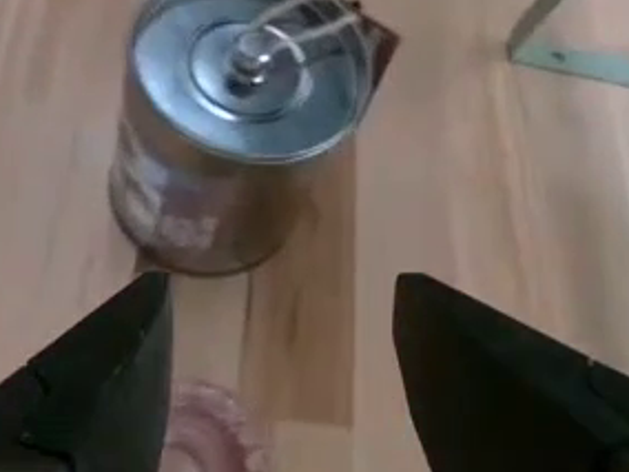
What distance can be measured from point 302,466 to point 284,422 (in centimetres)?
1.6

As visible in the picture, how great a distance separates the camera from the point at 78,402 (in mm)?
65

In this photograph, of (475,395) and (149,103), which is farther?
(149,103)

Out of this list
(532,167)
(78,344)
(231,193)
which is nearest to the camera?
(78,344)

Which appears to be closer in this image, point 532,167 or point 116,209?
point 116,209

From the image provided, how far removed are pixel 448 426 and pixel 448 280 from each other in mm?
220

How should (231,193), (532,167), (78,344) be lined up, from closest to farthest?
(78,344), (231,193), (532,167)

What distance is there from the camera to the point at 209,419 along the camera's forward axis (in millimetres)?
255

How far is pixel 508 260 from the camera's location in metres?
0.321

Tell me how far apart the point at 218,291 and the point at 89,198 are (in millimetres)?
63

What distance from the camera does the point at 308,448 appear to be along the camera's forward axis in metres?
0.262

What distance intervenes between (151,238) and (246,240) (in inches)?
1.39

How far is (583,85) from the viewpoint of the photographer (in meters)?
0.379

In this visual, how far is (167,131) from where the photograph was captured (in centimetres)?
20.0

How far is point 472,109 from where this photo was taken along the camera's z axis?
1.153 feet

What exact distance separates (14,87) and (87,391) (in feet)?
0.831

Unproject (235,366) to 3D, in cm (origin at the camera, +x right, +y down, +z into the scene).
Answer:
(-3.0, 4.8, 26.6)

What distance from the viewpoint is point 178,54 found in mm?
208

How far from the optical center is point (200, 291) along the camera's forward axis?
0.274 metres

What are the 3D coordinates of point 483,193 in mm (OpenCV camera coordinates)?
(74, -19, 332)

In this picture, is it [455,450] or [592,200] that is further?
[592,200]

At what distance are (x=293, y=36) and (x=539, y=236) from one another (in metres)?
0.163

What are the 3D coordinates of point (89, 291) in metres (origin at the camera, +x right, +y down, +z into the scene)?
(-0.084, 0.021, 0.260)
